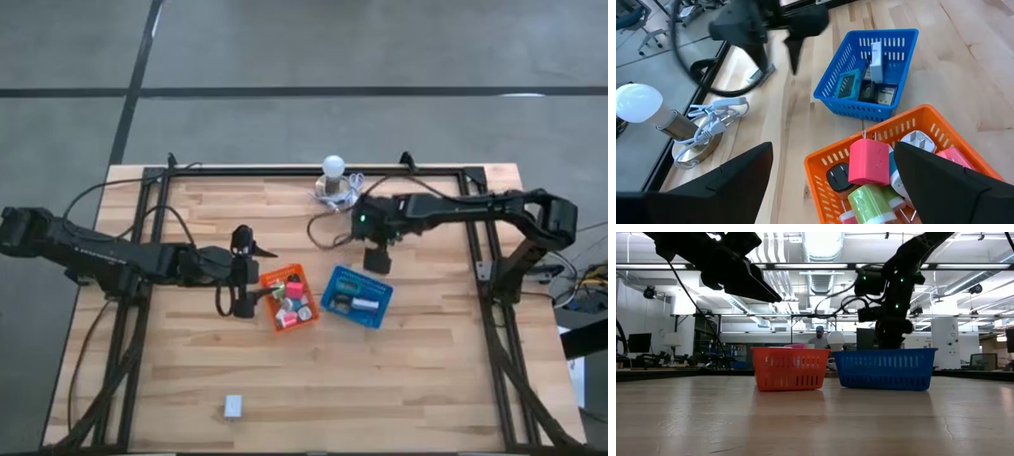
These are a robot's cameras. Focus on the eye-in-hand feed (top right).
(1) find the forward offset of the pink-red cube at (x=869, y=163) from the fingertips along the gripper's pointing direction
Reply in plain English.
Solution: Along where the gripper points, the separation between its tips and the pink-red cube at (x=869, y=163) is 61 millimeters.
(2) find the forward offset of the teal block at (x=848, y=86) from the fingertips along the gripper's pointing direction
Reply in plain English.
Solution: Along where the gripper points, the separation between its tips and the teal block at (x=848, y=86) is 204 millimeters.
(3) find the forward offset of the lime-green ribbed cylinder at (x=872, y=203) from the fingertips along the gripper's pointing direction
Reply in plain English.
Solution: Along where the gripper points, the separation between its tips and the lime-green ribbed cylinder at (x=872, y=203) is 39 millimeters.
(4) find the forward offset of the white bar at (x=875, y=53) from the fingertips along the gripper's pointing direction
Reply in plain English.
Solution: Along where the gripper points, the separation between its tips and the white bar at (x=875, y=53) is 222 millimeters.
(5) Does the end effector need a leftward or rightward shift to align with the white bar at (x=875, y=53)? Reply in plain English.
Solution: To center on the white bar at (x=875, y=53), the arm must translate right.
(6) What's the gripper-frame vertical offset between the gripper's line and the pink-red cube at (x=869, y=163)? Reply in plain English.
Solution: Looking through the wrist camera, the vertical separation between the gripper's forward line and the pink-red cube at (x=869, y=163) is 50 millimeters down.
